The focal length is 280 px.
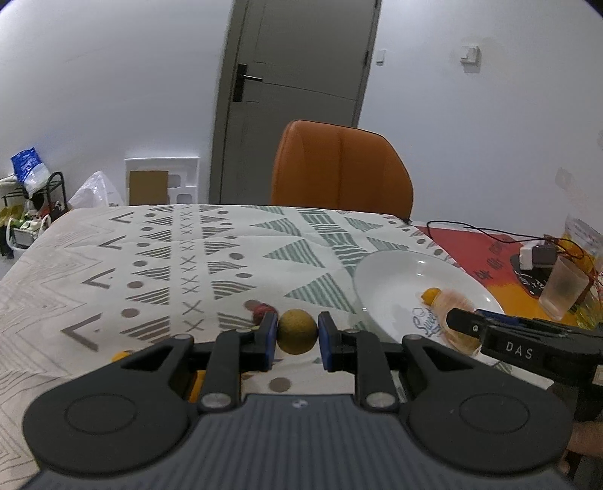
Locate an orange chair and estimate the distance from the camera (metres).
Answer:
(340, 169), 0.815 metres

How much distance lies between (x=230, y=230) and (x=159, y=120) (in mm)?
1360

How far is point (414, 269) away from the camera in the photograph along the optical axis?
0.360 m

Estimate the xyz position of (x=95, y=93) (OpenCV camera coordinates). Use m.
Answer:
(-1.172, -0.912, 1.098)

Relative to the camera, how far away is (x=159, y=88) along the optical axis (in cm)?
123.4

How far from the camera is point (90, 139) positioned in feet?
4.015

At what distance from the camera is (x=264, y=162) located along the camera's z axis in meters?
1.646

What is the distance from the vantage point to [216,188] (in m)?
1.641

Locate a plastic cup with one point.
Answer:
(563, 290)

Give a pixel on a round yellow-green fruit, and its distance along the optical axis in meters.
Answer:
[297,331], 0.132 meters

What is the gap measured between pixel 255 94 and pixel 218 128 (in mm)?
296

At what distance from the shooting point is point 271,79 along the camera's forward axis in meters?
1.396

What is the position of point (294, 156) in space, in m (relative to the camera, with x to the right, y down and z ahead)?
(-0.012, -0.243, 0.692)

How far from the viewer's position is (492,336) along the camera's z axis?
5.81 inches

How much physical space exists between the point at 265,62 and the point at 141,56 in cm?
72.8

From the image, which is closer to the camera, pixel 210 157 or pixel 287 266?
pixel 287 266

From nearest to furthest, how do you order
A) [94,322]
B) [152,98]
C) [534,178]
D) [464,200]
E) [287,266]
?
[94,322]
[287,266]
[534,178]
[464,200]
[152,98]

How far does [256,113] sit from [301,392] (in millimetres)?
1590

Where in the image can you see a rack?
[34,203]

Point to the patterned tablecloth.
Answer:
(158, 264)

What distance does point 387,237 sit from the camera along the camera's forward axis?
1.594 feet

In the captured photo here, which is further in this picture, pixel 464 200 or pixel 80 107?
pixel 80 107
